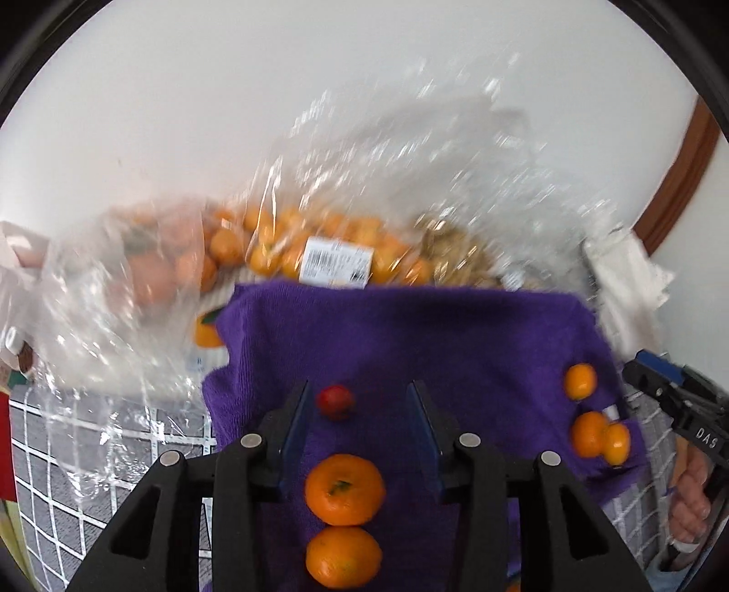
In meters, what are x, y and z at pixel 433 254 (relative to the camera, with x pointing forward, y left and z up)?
(0.265, -0.071, 0.059)

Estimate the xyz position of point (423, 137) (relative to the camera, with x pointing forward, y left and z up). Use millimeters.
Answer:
(223, -59, 169)

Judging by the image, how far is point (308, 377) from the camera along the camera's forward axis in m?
0.186

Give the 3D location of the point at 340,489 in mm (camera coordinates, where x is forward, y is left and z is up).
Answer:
(118, 10, -86)

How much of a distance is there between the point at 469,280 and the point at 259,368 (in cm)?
19.5

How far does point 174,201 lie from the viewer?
0.219 metres

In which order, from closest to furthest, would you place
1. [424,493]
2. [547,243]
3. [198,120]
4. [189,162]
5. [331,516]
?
[331,516] < [424,493] < [198,120] < [189,162] < [547,243]

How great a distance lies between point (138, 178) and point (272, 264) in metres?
0.198

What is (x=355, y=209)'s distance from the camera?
0.818 ft

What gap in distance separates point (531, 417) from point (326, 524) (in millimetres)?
176

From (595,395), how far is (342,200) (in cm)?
31.6

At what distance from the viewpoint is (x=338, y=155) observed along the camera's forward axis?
8.74 inches

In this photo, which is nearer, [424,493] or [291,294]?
[424,493]

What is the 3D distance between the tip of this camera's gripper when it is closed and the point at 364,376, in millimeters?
66

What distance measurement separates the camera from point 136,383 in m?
0.147

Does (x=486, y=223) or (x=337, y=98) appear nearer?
(x=337, y=98)

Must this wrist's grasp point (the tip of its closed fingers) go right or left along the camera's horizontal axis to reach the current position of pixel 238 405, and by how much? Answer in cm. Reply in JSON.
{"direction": "left", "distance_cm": 6.7}

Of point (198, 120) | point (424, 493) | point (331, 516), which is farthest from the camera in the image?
point (198, 120)

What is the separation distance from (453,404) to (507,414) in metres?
0.050

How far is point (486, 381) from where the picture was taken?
0.677 feet

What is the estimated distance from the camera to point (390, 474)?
156 mm

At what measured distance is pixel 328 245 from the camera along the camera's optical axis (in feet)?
0.767

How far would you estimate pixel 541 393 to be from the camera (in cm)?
20.4

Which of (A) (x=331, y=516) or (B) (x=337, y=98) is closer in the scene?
(A) (x=331, y=516)

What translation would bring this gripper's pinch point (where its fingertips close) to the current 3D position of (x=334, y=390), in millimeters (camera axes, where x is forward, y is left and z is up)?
(39, 16, -12)

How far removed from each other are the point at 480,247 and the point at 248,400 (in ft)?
0.792

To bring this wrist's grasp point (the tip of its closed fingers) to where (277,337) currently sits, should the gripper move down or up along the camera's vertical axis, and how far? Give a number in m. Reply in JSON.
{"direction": "up", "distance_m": 0.020}
